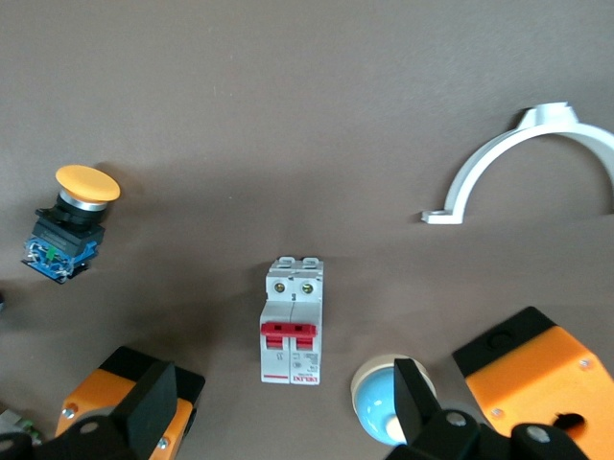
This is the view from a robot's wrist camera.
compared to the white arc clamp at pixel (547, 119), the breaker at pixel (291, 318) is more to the left in this shot.
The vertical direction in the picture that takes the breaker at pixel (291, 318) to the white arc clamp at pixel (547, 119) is up.
